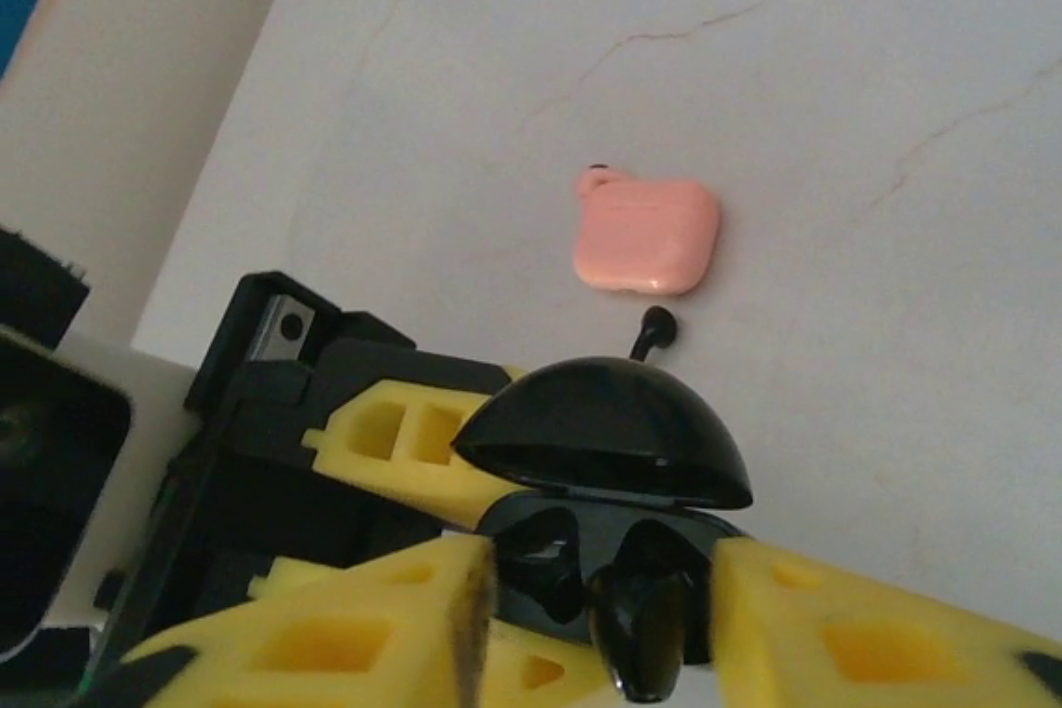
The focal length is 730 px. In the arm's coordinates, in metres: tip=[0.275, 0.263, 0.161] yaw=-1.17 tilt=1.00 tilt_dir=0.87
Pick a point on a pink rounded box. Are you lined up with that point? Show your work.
Pink rounded box: at (647, 230)
Spot straight below the gripper: (605, 573)
Offset right in the picture: about -0.068 m, ignoring height (the point only appears right of the landing spot because of the viewpoint)
Offset up in the picture: about 0.127 m
Picture right, in the arm's axes = (cos(yaw), sin(yaw)) = (cos(-1.17), sin(-1.17)) = (0.390, -0.921)
Picture up, in the arm's axes = (-sin(yaw), cos(yaw)) = (0.921, 0.390)
Move = offset right * picture right + offset up * picture up = -0.068 * (0.390, -0.921) + 0.127 * (0.921, 0.390) = (0.090, 0.112) m
Goal = tip + move = (0.275, 0.263) + (0.090, 0.112) = (0.365, 0.375) m
Length of the move = sqrt(0.090^2 + 0.112^2) = 0.144 m
Lined up (within 0.02 m)? 0.144 >= 0.02, so no
